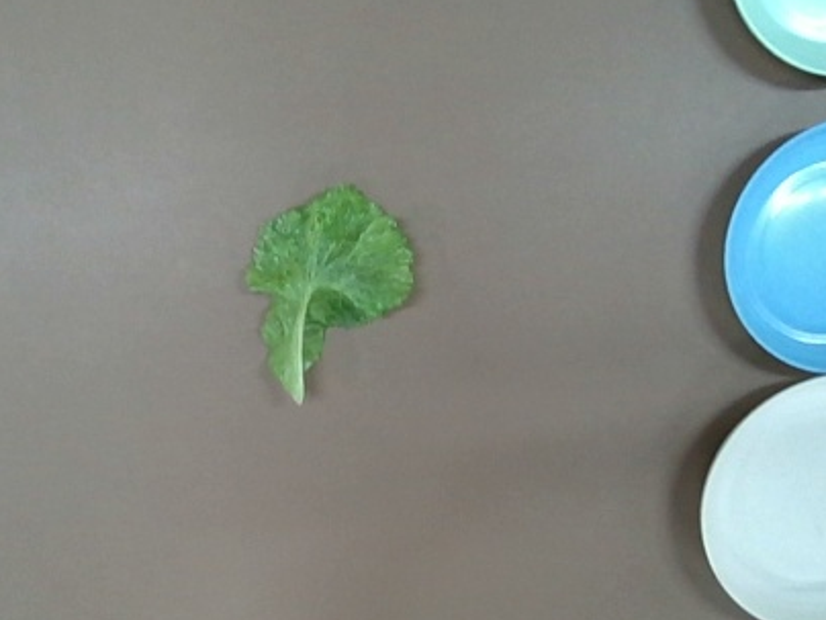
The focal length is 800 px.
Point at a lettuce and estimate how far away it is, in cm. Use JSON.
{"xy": [334, 258], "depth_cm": 62.8}
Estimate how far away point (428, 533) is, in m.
0.69
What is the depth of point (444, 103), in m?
0.62
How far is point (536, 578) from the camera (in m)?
0.69
